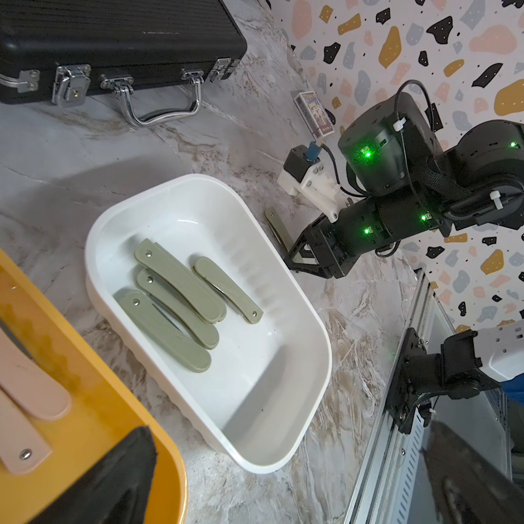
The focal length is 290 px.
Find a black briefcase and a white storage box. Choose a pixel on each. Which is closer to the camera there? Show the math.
Black briefcase: pixel (57, 51), depth ~ 22.5 cm
White storage box: pixel (249, 402), depth ~ 31.3 cm
Depths: 22.5 < 31.3
Answer: black briefcase
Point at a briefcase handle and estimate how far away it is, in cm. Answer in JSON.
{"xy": [118, 84], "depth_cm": 28.5}
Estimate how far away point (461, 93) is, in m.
0.575
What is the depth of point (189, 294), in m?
0.284
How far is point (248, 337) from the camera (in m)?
0.336
